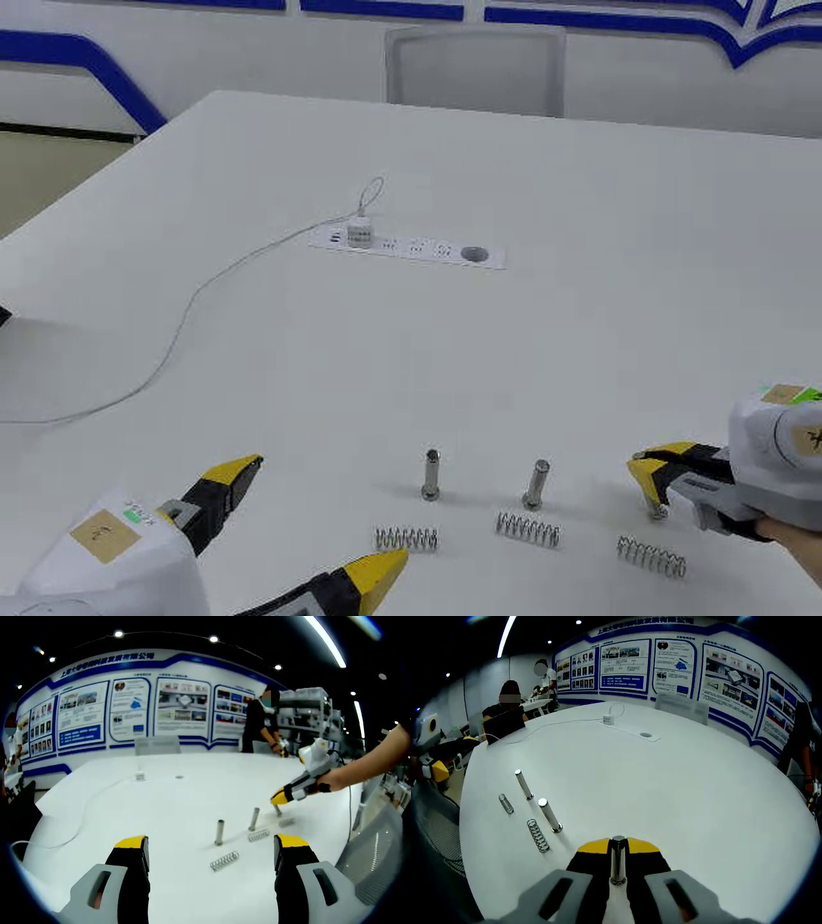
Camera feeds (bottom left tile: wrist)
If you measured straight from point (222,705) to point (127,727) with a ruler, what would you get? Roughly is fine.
1.7 meters.
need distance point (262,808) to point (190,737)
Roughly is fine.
2.1 meters.
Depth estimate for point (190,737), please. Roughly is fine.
2.3 meters.
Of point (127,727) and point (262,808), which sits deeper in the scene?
Point (127,727).
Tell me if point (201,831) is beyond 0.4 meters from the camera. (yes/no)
No.
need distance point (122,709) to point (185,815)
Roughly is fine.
2.2 meters.
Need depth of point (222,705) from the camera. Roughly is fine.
2.3 meters.
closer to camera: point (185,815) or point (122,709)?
Point (185,815).
